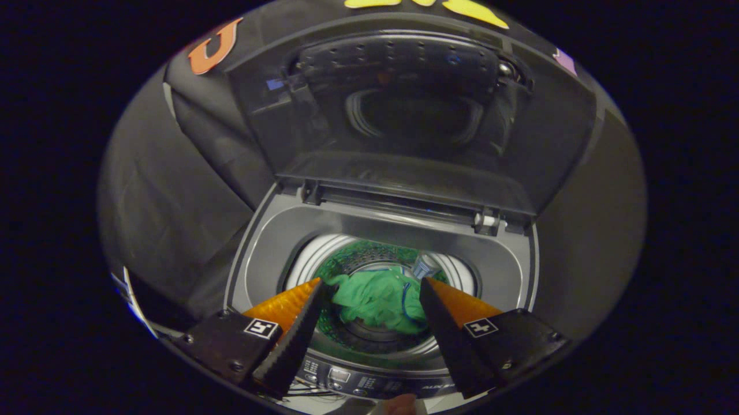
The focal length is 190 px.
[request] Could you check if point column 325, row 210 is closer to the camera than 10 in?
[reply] yes
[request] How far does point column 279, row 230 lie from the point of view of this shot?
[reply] 196 mm
